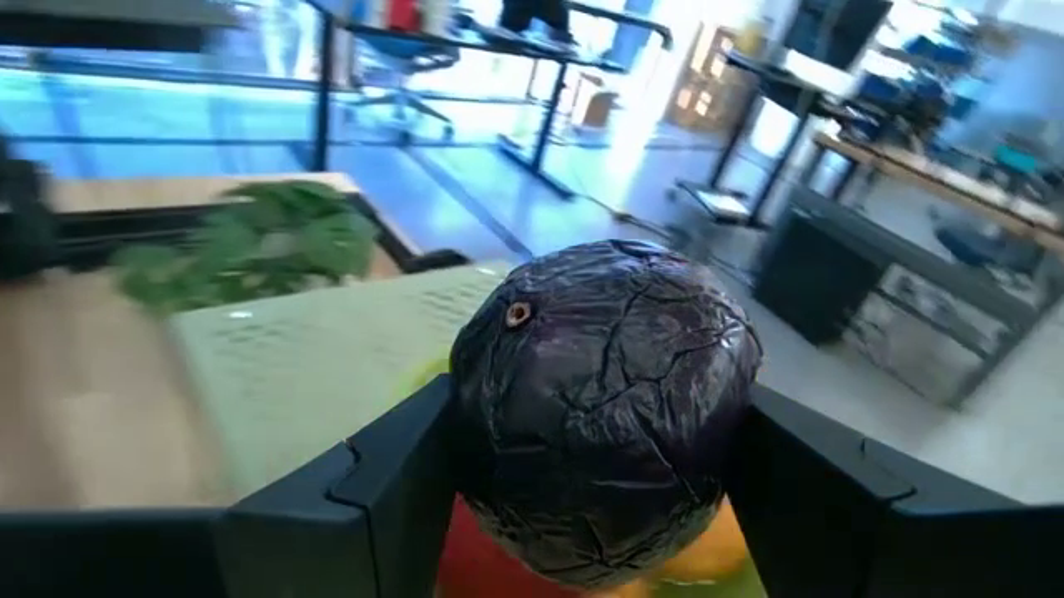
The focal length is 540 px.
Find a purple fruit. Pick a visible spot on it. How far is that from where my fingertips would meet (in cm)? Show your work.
Where the fingertips would meet: at (594, 392), depth ≈ 10.9 cm
Purple fruit: at (602, 407), depth ≈ 7.9 cm
Forward = object depth - fingertip depth = 7.9 - 10.9 = -3.0 cm
Right of the fingertips ≈ -0.2 cm
Down from the fingertips ≈ -0.3 cm
Straight-line distance = sqrt(forward^2 + right^2 + down^2) = sqrt((-3.0)^2 + (-0.2)^2 + (-0.3)^2) = 3.0 cm
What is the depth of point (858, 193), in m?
2.883
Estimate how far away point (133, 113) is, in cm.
259.7
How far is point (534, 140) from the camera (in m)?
3.864
